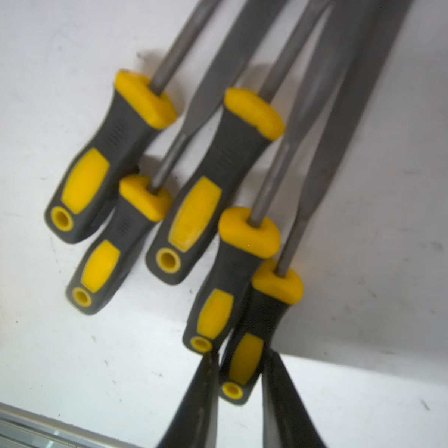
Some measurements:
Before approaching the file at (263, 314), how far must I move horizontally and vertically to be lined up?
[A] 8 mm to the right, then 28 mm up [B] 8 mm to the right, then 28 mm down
[A]
